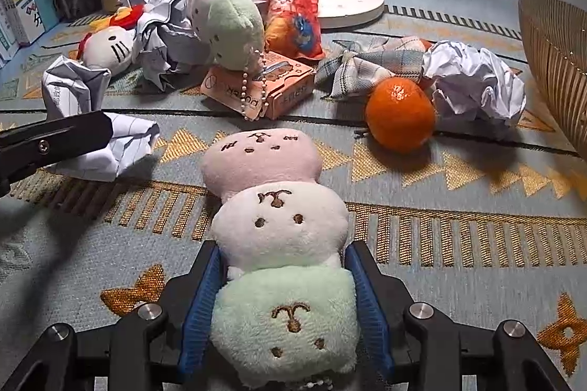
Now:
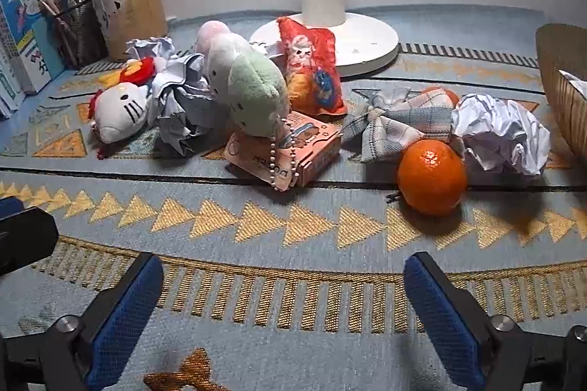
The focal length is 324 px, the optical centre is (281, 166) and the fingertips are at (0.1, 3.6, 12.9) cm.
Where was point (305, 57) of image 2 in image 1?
[286, 3]
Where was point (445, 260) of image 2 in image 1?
[410, 196]
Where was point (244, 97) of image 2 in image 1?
[220, 28]
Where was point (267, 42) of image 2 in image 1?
out of view
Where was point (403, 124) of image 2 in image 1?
[374, 64]
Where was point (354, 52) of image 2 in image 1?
[338, 6]
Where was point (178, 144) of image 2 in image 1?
[158, 79]
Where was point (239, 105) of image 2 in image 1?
[216, 37]
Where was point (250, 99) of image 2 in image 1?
[225, 29]
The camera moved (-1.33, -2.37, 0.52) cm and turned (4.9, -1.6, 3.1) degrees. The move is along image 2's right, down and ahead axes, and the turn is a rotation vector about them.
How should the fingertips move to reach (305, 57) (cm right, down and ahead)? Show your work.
Same point in image 1: (286, 3)
Lens distortion: too large to triangulate
Depth ~ 22.2 cm
Right of the camera ~ 1.7 cm
Down from the camera ~ -7.8 cm
Offset = (right, down, depth) - fingertips = (1.7, -7.8, 22.2) - (0.1, 3.6, 12.9) = (1.6, -11.4, 9.3) cm
Is that point where the fingertips would close? no
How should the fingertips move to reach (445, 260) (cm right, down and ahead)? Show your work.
Same point in image 1: (410, 196)
Lens distortion: too large to triangulate
Depth ~ 14.5 cm
Right of the camera ~ 8.4 cm
Down from the camera ~ 4.8 cm
Offset = (right, down, depth) - fingertips = (8.4, 4.8, 14.5) - (0.1, 3.6, 12.9) = (8.3, 1.2, 1.6) cm
Is that point where the fingertips would close? no
